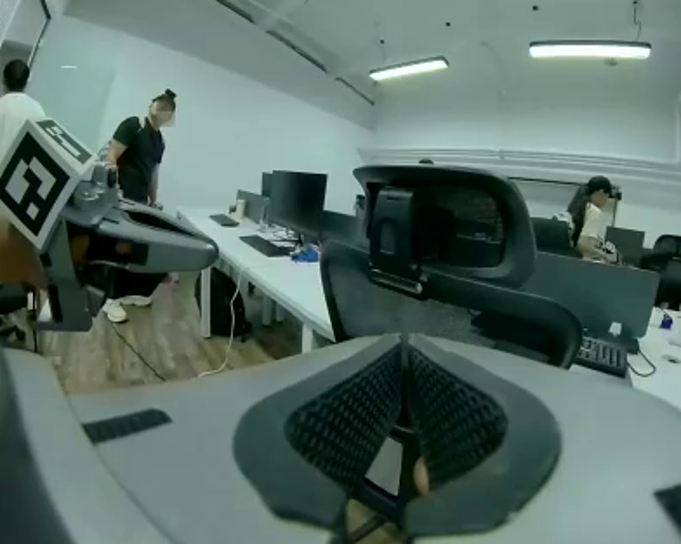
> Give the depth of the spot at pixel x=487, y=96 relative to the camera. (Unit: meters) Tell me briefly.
The camera is separated from the spot at pixel x=487, y=96 by 2.883 m.
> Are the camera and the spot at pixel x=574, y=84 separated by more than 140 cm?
yes
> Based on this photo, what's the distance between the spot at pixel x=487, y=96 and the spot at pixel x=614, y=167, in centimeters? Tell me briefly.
distance from the spot at pixel x=487, y=96 to the spot at pixel x=614, y=167 is roughly 212.0 cm
